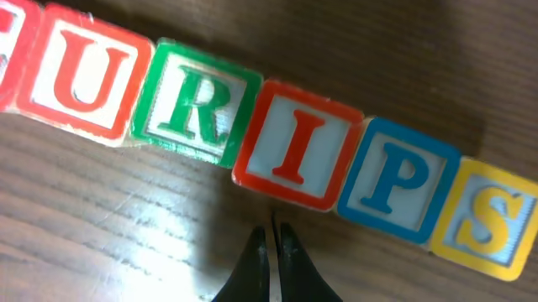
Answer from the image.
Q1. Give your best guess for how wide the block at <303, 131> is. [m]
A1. approx. 0.030 m

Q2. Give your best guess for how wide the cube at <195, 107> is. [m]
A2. approx. 0.029 m

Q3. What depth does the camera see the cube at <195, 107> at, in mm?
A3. approx. 73 mm

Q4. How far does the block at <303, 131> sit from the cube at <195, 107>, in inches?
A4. approx. 1.2 in

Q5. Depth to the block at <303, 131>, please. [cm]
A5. approx. 7.5 cm

